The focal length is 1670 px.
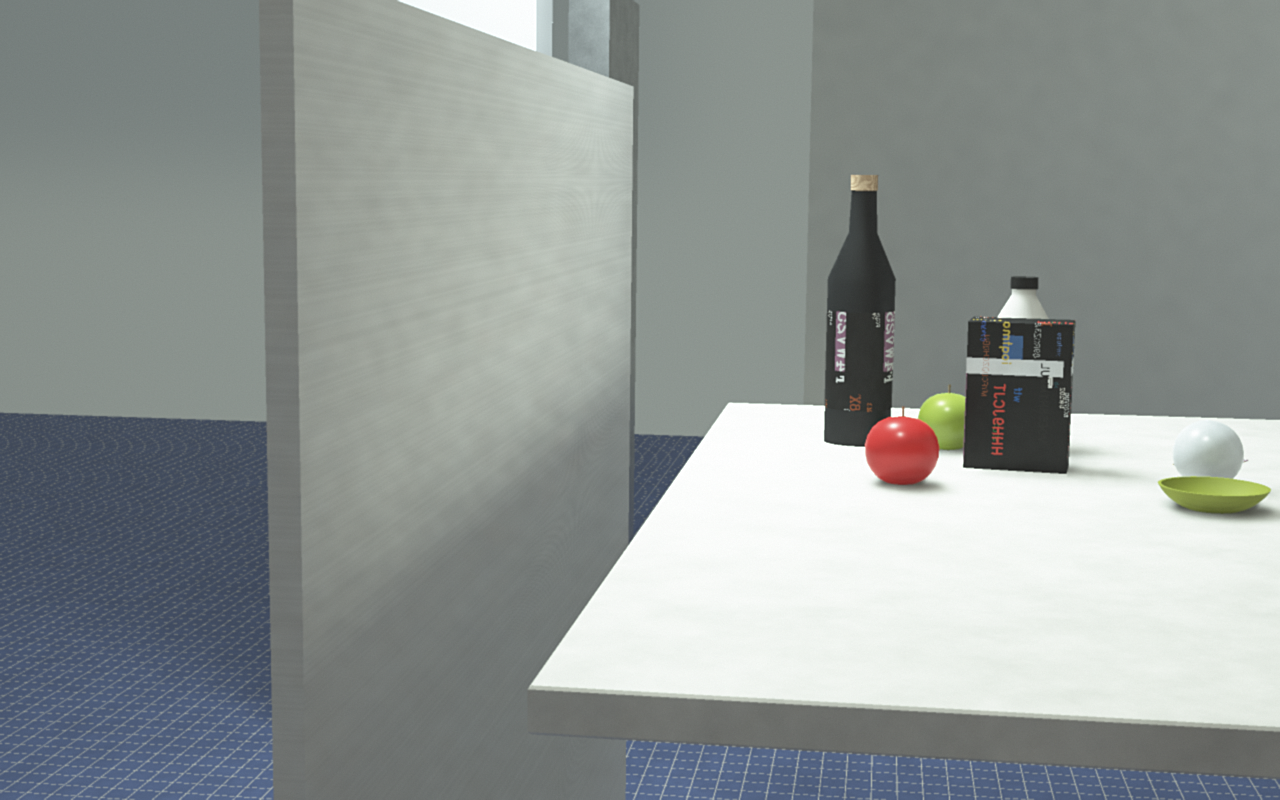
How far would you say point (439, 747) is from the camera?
4.279 feet

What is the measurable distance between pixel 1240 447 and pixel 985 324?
275 millimetres

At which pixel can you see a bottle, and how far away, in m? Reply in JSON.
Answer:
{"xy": [859, 326], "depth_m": 1.847}

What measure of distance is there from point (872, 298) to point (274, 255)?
100.2 centimetres

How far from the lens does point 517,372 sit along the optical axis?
5.063 feet

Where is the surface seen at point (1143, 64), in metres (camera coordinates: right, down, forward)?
(1.494, -0.996, 4.955)

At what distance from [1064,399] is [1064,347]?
53mm

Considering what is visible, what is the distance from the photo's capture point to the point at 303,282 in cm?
96.6

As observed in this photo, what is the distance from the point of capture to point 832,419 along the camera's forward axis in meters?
1.88

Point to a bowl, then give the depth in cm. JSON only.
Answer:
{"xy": [1214, 485], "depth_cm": 157.1}

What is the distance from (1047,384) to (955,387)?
4227 millimetres

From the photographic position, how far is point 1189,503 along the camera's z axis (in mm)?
1507

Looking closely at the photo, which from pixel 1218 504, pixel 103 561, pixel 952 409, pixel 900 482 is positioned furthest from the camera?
pixel 103 561

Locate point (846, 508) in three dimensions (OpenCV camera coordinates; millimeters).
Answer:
(187, 98, 1515)

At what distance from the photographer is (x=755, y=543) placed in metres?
1.37

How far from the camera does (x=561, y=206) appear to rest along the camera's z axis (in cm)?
172.8

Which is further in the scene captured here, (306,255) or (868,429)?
(868,429)

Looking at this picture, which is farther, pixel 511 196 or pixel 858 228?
pixel 858 228

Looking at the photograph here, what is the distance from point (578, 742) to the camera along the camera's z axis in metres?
1.93
